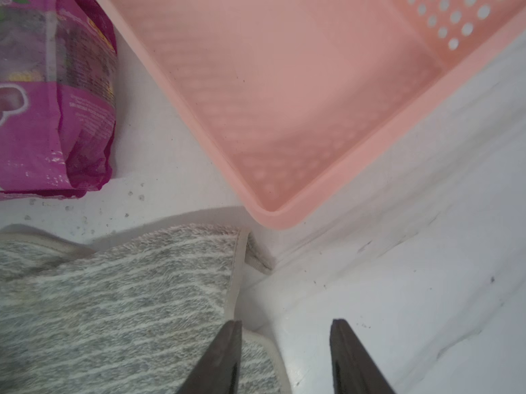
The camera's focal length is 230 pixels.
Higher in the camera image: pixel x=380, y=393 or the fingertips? In the camera image, the fingertips appear higher than pixel x=380, y=393.
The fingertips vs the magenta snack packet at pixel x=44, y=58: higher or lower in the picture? In the picture, the fingertips appear lower than the magenta snack packet at pixel x=44, y=58.
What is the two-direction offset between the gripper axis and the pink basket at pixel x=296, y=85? Shift it 0.2 inches right and 3.3 inches up.
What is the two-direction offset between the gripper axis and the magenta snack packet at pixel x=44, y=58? Shift it 6.8 inches left and 4.0 inches up.
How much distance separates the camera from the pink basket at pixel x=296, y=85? The depth is 8.8 inches.
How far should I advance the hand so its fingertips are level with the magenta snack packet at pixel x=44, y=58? About 4.7 inches along the axis.
